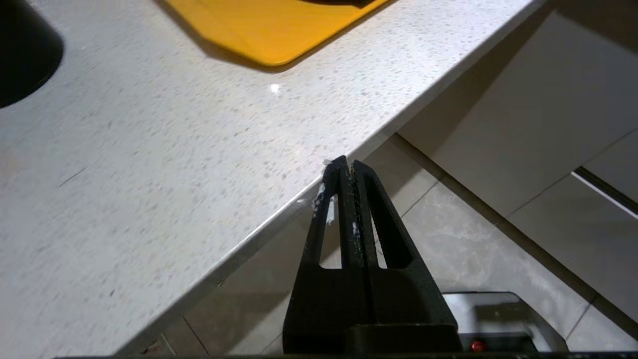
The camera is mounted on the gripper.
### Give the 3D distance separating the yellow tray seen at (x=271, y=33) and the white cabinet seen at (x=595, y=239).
0.944 m

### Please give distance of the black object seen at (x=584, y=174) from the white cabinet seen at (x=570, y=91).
0.214 m

